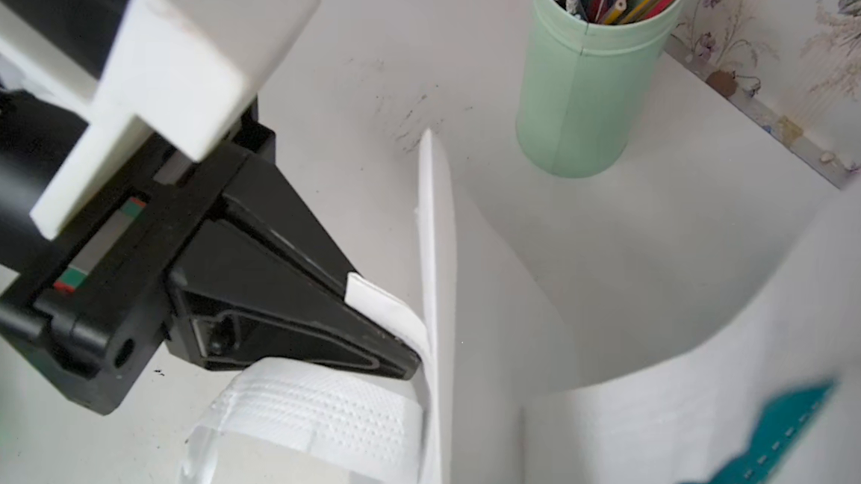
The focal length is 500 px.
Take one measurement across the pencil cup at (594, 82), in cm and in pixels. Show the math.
Actual span ≈ 9.5 cm
Edges: (524, 71), (646, 91)
Span in pixels = √((646 − 524)² + (91 − 71)²) = 124 px
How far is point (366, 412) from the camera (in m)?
0.16
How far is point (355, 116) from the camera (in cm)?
50.4
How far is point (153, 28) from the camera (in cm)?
8.0
